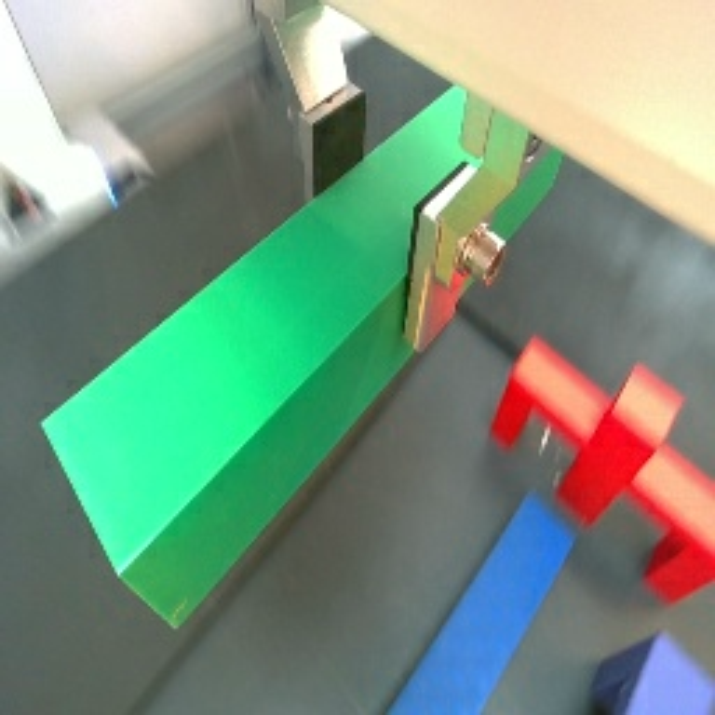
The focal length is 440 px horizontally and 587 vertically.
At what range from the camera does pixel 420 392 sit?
39.3cm

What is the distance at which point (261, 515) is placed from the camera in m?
0.123

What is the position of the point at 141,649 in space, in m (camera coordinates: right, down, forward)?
(-0.131, 0.137, 0.273)

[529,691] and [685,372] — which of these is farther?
[685,372]

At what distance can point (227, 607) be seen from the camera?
310 millimetres

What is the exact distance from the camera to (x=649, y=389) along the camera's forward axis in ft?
0.897

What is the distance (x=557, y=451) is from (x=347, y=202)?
305 millimetres

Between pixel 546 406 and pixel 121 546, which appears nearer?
pixel 121 546

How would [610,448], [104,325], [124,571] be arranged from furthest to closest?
[610,448], [104,325], [124,571]

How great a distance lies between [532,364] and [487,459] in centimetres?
7.4

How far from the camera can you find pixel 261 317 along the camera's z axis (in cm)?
11.5

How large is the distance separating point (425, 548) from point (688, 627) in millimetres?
185

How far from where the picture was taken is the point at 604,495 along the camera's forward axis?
1.013 ft

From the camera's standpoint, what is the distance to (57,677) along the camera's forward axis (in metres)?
0.250

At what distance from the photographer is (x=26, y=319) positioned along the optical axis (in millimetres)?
239

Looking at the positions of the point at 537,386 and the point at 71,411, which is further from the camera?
the point at 537,386

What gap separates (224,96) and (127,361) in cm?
62.5

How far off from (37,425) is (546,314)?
386 mm

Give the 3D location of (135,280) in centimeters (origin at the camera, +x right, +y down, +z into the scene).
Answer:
(-13.2, -3.7, 26.8)

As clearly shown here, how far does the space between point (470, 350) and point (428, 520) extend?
0.137 meters

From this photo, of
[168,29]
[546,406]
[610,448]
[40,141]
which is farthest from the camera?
[168,29]

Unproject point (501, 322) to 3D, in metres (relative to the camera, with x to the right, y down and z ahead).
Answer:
(0.144, -0.027, 0.413)

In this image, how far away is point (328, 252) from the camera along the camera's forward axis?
0.126 m
